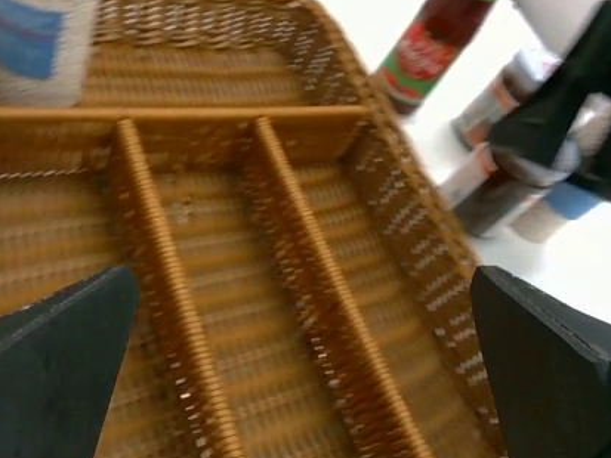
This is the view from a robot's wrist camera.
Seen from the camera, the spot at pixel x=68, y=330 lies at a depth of 4.6 in.
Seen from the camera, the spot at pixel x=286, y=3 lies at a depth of 17.2 in.
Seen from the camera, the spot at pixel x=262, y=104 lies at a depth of 17.1 in.
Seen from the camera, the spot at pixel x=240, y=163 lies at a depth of 14.8 in.
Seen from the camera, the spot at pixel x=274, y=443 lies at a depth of 11.8 in.
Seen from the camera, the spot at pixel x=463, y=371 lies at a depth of 14.3 in.
